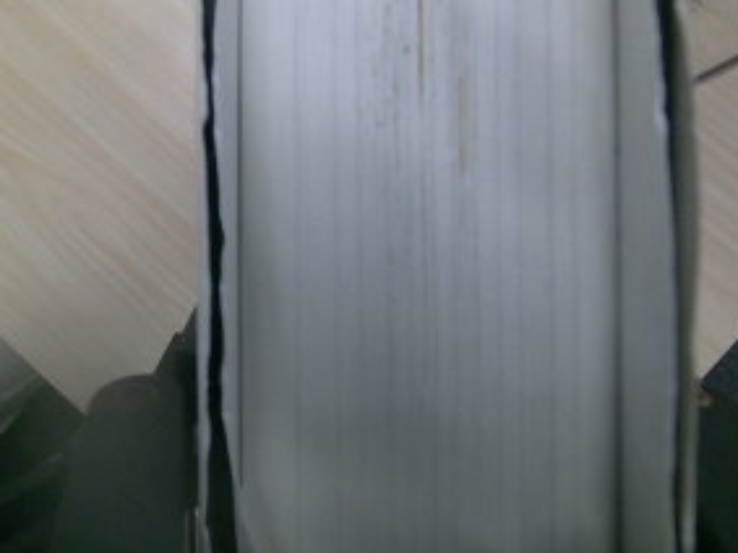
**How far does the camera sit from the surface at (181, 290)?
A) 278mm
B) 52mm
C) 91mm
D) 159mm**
A)

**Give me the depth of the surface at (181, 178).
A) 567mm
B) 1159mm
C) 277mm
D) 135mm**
C)

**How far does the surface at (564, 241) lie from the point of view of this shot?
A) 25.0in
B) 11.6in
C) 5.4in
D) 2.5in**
D)

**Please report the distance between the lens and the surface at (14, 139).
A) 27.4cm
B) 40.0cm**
A)

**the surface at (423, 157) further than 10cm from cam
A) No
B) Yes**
A)

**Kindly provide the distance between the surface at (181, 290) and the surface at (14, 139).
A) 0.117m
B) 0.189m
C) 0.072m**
A)

